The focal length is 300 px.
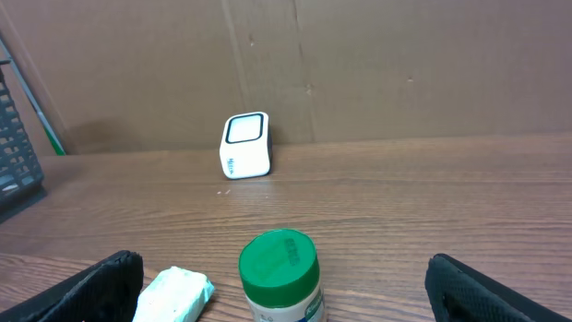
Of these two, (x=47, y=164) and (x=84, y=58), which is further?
(x=47, y=164)

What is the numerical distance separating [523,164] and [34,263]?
2.409ft

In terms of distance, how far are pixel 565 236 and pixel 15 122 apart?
0.885 metres

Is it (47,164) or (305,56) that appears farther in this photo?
(47,164)

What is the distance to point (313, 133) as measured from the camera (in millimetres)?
645

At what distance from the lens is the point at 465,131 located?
0.549 m

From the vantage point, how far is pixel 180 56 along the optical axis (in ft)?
2.162

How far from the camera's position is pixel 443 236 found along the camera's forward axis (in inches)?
13.50

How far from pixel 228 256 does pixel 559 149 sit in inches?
20.41

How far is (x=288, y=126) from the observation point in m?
0.657

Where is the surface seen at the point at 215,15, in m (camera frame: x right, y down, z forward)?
(-0.141, -0.291, 0.591)

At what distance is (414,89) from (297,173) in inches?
10.35

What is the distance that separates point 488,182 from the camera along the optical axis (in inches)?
16.45

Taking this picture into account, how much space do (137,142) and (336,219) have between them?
0.650 m

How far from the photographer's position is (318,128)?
0.637 metres

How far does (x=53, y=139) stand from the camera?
924 millimetres

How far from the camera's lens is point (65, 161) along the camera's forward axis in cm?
84.5

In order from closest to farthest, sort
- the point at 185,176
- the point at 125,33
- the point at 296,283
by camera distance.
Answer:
1. the point at 296,283
2. the point at 185,176
3. the point at 125,33

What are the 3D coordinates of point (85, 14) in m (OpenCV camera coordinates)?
(-0.469, -0.343, 0.687)

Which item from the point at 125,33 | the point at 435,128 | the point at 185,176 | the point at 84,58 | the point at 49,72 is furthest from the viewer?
the point at 49,72

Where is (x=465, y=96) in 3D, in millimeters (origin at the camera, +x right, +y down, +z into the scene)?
(316, -114, 523)

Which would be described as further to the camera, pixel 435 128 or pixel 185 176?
pixel 185 176

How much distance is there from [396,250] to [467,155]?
25.8cm
